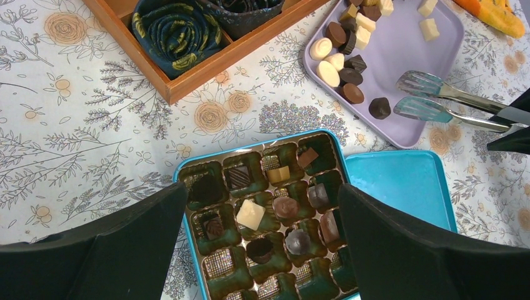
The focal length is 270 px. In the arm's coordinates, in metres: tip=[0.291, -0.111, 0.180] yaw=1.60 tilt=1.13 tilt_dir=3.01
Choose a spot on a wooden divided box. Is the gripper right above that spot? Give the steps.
Wooden divided box: pixel (175, 85)
Going straight down, the gripper lands at: (220, 200)
Gap right in the picture ≈ -0.054 m
Gap up in the picture ≈ 0.112 m
Picture right, in the arm's axes = (cos(yaw), sin(yaw)) = (cos(1.60), sin(1.60)) = (-0.029, 1.000)
Picture up, in the arm's axes = (-sin(yaw), cos(yaw)) = (-1.000, -0.029)
Move = gap right * picture right + gap up * picture up = -0.054 * (-0.029, 1.000) + 0.112 * (-1.000, -0.029) = (-0.110, -0.057) m
Target = tip + move = (0.291, -0.111) + (-0.110, -0.057) = (0.181, -0.168) m
Length of the move = sqrt((-0.110)^2 + (-0.057)^2) = 0.124 m
Lined up (within 0.02 m)? 0.124 >= 0.02, so no
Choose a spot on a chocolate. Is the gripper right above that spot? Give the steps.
Chocolate: pixel (380, 109)
Going straight down, the gripper lands at: (220, 200)
Gap right in the picture ≈ 0.224 m
Gap up in the picture ≈ 0.134 m
Picture right, in the arm's axes = (cos(yaw), sin(yaw)) = (cos(1.60), sin(1.60)) = (-0.029, 1.000)
Picture up, in the arm's axes = (-sin(yaw), cos(yaw)) = (-1.000, -0.029)
Move = gap right * picture right + gap up * picture up = 0.224 * (-0.029, 1.000) + 0.134 * (-1.000, -0.029) = (-0.140, 0.220) m
Target = tip + move = (0.291, -0.111) + (-0.140, 0.220) = (0.151, 0.109) m
Length of the move = sqrt((-0.140)^2 + 0.220^2) = 0.261 m
Lined up (within 0.02 m)? 0.261 >= 0.02, so no
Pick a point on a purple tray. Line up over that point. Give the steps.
Purple tray: pixel (398, 52)
Going straight down, the gripper lands at: (220, 200)
Gap right in the picture ≈ 0.282 m
Gap up in the picture ≈ 0.245 m
Picture right, in the arm's axes = (cos(yaw), sin(yaw)) = (cos(1.60), sin(1.60)) = (-0.029, 1.000)
Picture up, in the arm's axes = (-sin(yaw), cos(yaw)) = (-1.000, -0.029)
Move = gap right * picture right + gap up * picture up = 0.282 * (-0.029, 1.000) + 0.245 * (-1.000, -0.029) = (-0.253, 0.275) m
Target = tip + move = (0.291, -0.111) + (-0.253, 0.275) = (0.038, 0.164) m
Length of the move = sqrt((-0.253)^2 + 0.275^2) = 0.374 m
Lined up before the move (within 0.02 m)? 0.374 >= 0.02, so no
